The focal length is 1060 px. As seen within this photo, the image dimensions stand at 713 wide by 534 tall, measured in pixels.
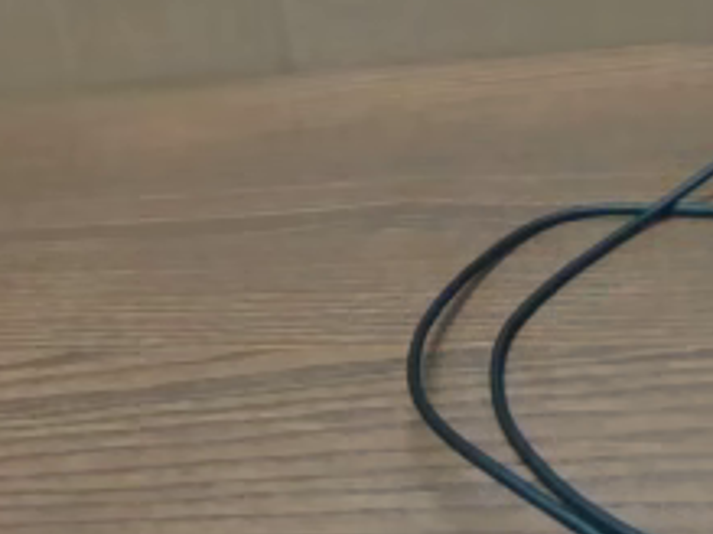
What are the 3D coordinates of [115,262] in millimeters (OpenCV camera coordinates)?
(-111, -3, 484)

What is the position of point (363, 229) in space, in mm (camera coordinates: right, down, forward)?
(3, -17, 477)

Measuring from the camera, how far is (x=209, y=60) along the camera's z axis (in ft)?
2.091

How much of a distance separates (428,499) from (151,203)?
247mm

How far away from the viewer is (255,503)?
34.9 centimetres

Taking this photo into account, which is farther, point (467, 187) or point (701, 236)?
point (467, 187)

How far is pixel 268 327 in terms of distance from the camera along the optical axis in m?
0.427

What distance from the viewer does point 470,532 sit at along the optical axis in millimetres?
326

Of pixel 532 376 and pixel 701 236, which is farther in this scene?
pixel 701 236

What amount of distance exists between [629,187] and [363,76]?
0.642 ft

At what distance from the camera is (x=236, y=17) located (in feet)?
2.028

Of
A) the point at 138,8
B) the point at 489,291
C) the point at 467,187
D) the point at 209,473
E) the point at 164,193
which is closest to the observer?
the point at 209,473

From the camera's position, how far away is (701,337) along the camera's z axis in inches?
15.07

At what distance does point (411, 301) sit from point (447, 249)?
0.126ft

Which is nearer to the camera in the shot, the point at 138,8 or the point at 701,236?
the point at 701,236

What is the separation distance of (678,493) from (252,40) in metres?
0.395

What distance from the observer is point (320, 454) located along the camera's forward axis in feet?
1.191

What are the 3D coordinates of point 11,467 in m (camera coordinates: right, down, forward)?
(-0.124, 0.071, 0.381)

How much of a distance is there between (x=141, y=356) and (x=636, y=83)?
0.296 m

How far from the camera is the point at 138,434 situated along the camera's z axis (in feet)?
1.262

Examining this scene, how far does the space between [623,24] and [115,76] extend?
30.8 centimetres

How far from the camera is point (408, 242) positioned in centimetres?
46.1

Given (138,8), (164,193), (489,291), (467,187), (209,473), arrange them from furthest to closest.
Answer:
1. (138,8)
2. (164,193)
3. (467,187)
4. (489,291)
5. (209,473)
